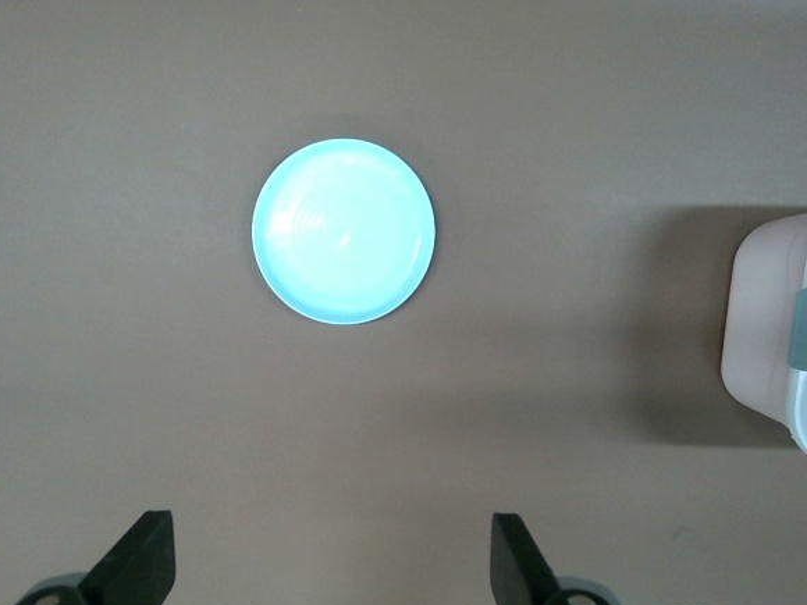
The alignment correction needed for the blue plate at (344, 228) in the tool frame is 1.3 centimetres left and 14.2 centimetres up.
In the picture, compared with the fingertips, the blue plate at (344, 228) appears higher.
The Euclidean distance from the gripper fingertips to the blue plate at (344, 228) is 43.3 centimetres.
